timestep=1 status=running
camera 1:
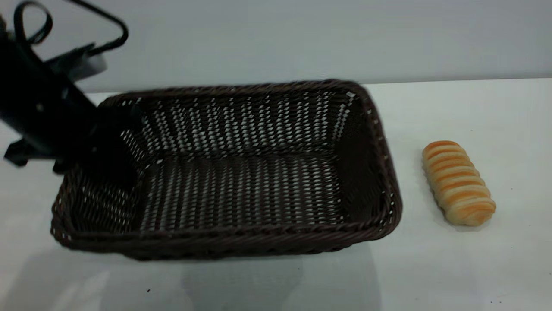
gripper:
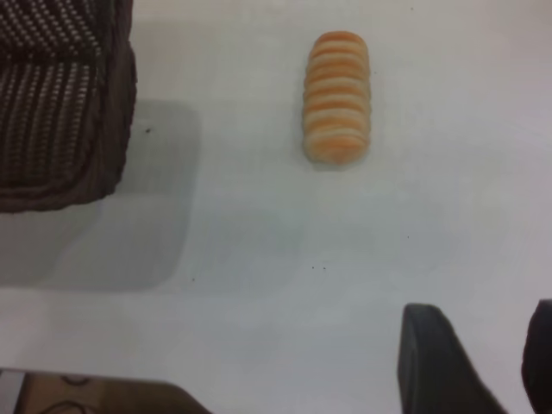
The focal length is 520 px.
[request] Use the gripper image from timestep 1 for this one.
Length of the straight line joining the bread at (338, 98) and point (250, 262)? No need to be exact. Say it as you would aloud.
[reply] Seven inches.
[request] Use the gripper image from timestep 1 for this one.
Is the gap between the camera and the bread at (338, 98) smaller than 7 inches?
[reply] Nope.
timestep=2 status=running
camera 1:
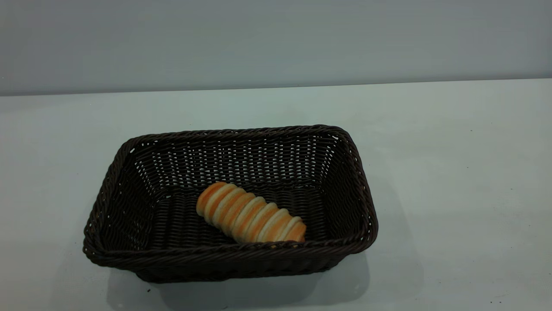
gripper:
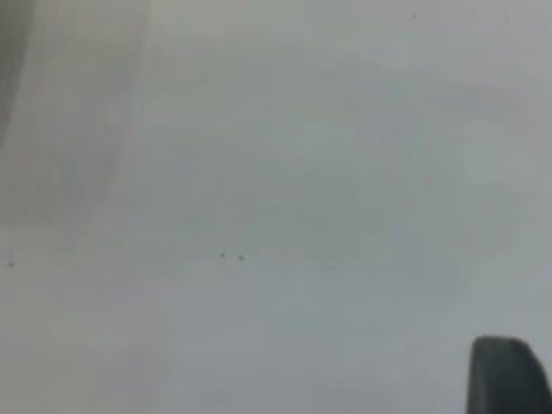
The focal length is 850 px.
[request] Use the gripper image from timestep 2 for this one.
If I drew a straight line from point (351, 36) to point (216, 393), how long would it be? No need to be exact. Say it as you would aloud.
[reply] Nine inches.
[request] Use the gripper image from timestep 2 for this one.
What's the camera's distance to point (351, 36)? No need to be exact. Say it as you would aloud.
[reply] Twenty inches.
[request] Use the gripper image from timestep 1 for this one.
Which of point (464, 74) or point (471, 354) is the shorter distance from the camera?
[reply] Point (471, 354).
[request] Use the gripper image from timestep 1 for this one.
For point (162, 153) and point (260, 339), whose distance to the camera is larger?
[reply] Point (162, 153).
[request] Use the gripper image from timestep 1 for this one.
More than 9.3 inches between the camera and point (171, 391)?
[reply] Yep.
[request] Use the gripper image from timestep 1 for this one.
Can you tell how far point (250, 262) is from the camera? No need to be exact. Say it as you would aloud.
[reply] Eighteen inches.
